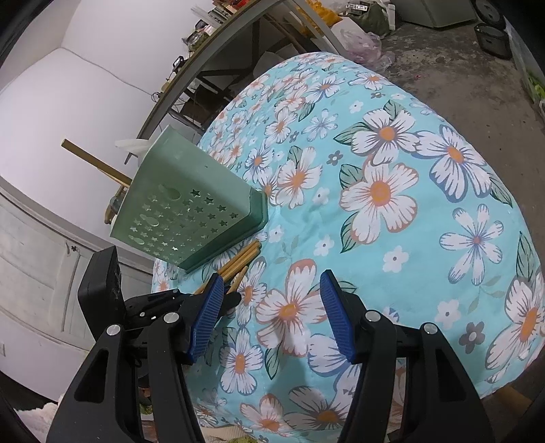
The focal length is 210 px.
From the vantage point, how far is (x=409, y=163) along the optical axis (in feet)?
0.429

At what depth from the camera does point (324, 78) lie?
10.05 inches

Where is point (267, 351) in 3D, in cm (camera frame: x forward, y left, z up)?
(15.5, 0.2, -10.7)

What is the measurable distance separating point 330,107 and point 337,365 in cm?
26.1

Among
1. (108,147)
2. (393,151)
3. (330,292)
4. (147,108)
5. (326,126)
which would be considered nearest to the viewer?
(330,292)

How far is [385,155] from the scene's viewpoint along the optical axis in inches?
5.81

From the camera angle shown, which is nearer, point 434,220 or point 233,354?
point 434,220

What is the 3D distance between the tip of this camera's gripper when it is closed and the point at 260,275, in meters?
0.072

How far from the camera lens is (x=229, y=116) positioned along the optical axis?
47.0cm

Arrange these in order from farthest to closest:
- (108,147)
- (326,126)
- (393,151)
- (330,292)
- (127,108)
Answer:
(127,108) → (108,147) → (326,126) → (393,151) → (330,292)

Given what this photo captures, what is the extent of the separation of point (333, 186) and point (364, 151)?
0.044 metres

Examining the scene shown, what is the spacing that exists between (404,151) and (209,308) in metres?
0.175

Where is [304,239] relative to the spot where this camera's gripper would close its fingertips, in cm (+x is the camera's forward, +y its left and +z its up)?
(4.9, -2.9, 2.4)

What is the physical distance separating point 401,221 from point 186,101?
5.886 ft

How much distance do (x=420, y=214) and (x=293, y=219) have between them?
11.6cm

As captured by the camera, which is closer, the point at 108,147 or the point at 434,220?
the point at 434,220

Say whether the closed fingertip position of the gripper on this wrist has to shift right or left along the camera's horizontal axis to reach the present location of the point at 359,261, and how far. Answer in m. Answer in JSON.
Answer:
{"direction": "right", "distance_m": 0.061}

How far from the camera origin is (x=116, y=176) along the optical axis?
16.0 cm

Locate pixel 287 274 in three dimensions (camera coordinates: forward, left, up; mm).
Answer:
(175, -15, -42)

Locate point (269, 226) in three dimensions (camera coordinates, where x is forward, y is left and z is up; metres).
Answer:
(0.220, 0.001, -0.001)

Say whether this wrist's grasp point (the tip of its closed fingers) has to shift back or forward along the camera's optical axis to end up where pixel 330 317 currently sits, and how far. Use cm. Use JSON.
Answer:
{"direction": "back", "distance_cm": 3.4}

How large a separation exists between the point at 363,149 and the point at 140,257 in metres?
1.621

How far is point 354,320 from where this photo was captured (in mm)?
74

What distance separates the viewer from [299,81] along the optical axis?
310mm

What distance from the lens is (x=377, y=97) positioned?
174mm

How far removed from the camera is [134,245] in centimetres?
25.9

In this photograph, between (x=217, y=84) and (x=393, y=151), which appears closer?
(x=393, y=151)
